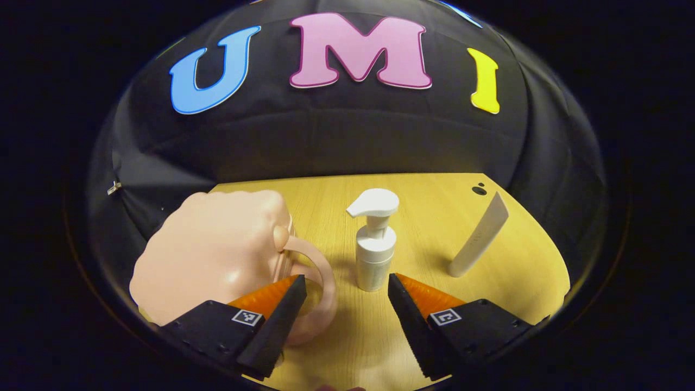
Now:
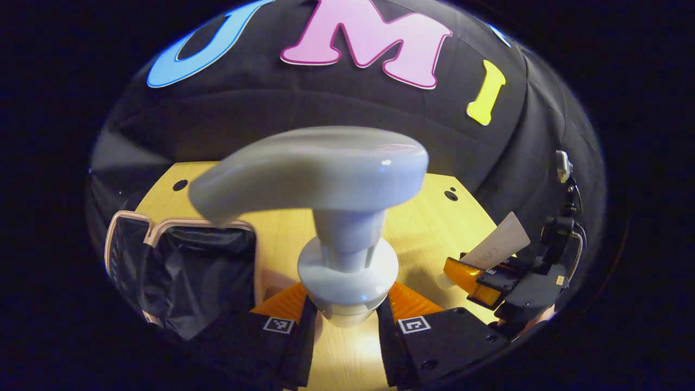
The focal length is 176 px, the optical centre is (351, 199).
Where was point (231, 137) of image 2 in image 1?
[264, 157]
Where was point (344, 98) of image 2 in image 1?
[355, 111]
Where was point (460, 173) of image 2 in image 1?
[487, 168]
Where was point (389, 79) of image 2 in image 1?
[387, 86]
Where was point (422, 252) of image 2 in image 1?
[447, 248]
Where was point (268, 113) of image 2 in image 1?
[293, 133]
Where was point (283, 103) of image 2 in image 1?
[304, 123]
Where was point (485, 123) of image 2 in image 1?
[495, 111]
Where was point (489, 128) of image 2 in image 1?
[501, 116]
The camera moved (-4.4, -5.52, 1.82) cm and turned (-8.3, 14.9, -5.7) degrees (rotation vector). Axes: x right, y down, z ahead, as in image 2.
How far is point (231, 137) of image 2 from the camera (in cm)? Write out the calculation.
In image 1: (264, 157)
Lens distortion: too large to triangulate
Depth by eye ≈ 34.8 cm
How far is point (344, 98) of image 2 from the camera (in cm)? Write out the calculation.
In image 1: (355, 111)
Lens distortion: too large to triangulate
Depth by eye ≈ 32.8 cm
